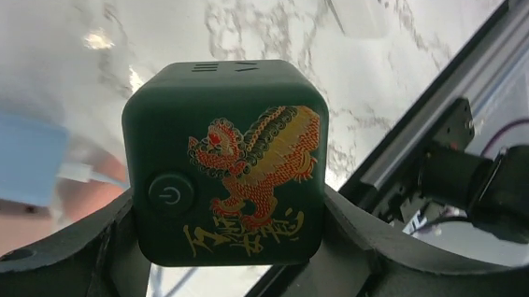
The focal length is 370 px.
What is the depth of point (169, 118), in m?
0.10
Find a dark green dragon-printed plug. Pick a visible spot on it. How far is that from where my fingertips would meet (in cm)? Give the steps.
Where the fingertips would meet: pixel (231, 182), depth ≈ 14.9 cm
Dark green dragon-printed plug: pixel (226, 137), depth ≈ 10.0 cm
Forward = object depth - fingertip depth = 10.0 - 14.9 = -4.9 cm
Right of the fingertips ≈ -0.1 cm
Down from the fingertips ≈ -1.8 cm
Distance = sqrt(forward^2 + right^2 + down^2) = sqrt((-4.9)^2 + (-0.1)^2 + (-1.8)^2) = 5.2 cm
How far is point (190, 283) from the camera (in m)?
0.29
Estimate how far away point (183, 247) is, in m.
0.11
